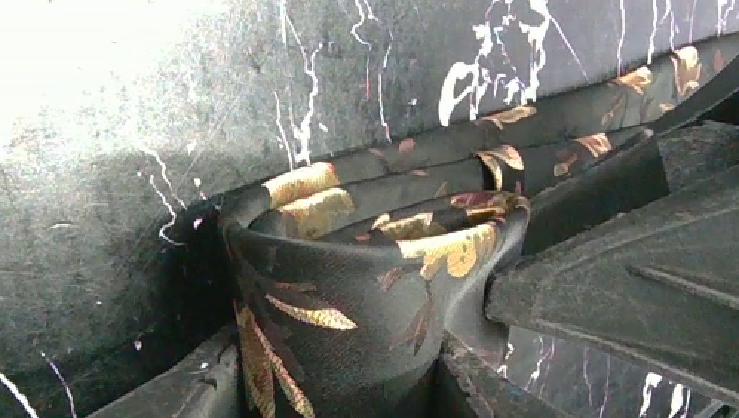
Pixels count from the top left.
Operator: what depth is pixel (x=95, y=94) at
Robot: 12.4 centimetres
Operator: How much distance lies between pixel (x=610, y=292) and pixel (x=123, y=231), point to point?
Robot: 11.1 centimetres
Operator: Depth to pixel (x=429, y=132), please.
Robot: 18.8 centimetres
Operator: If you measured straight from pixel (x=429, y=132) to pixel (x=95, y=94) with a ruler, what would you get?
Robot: 9.5 centimetres
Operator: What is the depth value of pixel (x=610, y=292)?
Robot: 15.2 centimetres
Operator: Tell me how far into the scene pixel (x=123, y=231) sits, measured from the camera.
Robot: 13.1 centimetres
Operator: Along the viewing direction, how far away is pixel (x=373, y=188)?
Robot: 16.4 centimetres
